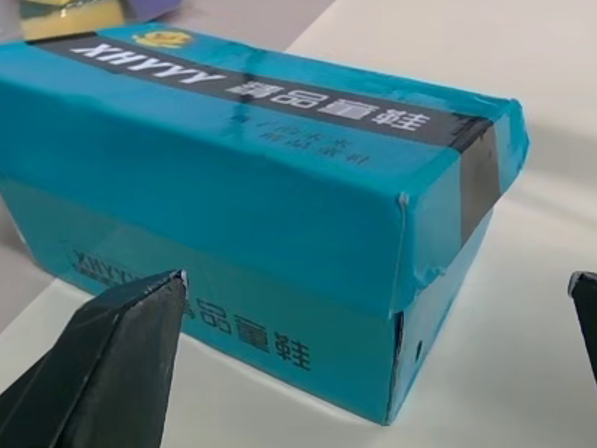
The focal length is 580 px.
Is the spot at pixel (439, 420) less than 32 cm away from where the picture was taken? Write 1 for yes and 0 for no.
1

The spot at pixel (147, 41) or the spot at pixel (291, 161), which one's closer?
spot at pixel (291, 161)

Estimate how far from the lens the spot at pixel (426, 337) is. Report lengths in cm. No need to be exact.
22

